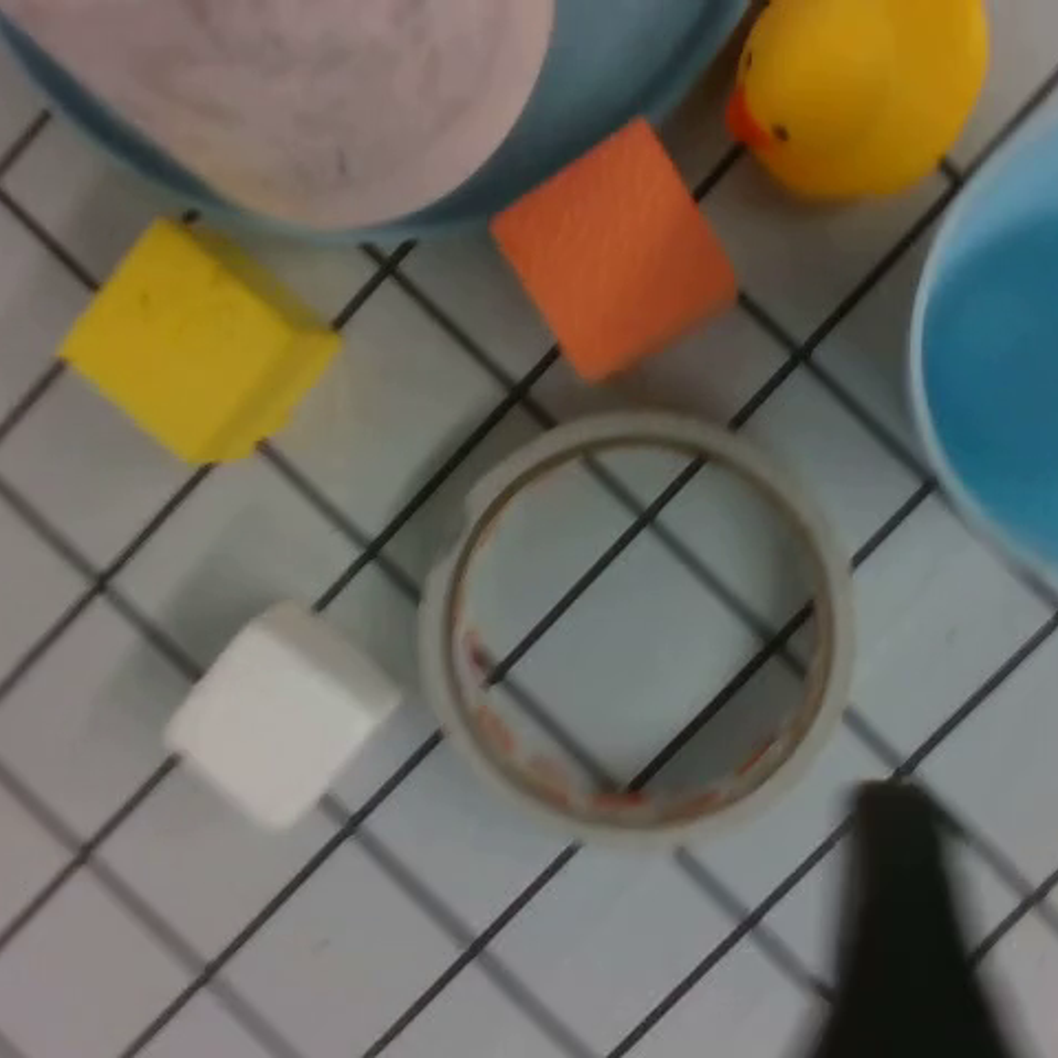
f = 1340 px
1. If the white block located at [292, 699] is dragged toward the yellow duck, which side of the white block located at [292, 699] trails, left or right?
left
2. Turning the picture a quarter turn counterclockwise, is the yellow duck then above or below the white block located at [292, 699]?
above
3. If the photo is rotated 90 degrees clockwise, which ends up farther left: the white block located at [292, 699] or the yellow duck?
the white block
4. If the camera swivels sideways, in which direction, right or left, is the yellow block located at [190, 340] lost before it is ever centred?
right
